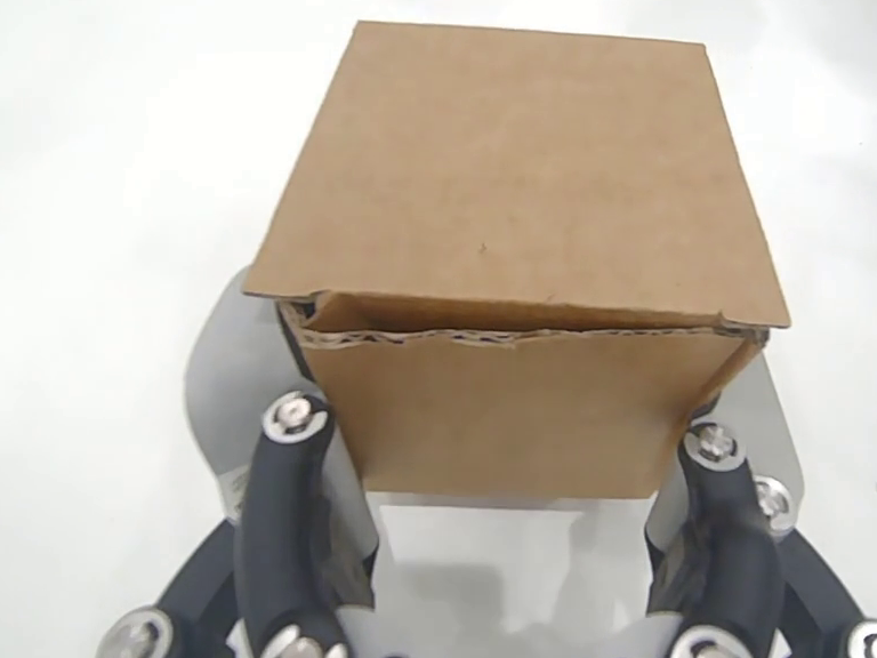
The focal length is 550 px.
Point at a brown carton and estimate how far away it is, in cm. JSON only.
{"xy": [512, 258], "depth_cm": 8.5}
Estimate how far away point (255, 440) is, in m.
0.086
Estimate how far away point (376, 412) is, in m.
0.100
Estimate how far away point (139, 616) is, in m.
0.074
